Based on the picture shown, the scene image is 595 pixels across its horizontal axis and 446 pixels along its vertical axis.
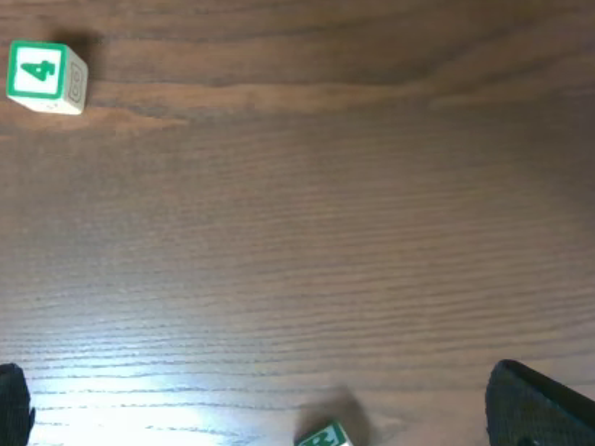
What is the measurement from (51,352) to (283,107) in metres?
0.193

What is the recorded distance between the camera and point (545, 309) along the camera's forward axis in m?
0.281

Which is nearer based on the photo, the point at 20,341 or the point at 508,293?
the point at 20,341

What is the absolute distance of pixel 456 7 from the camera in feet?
0.915

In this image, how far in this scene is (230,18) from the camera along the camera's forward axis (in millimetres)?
267

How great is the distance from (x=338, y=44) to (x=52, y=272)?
0.209m

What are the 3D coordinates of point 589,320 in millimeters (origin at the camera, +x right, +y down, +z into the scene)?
(166, 56, 283)

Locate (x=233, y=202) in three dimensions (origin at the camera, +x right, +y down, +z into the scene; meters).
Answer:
(-0.037, -0.012, 0.266)

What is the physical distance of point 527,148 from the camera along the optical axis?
0.923 ft

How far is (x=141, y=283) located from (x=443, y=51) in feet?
0.714

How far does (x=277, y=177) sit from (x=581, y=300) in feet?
0.614

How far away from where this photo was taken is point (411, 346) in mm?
274

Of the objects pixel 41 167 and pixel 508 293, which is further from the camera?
pixel 508 293

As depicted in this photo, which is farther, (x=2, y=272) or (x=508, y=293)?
(x=508, y=293)

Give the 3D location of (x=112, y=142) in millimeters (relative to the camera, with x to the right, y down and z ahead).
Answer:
(-106, -46, 260)

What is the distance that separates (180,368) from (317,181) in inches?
5.19

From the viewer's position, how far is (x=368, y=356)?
0.890ft

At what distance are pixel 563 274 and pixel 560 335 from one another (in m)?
0.035

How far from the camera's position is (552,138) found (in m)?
0.283

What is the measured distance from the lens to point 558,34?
0.932 feet

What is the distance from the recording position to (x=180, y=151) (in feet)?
0.864
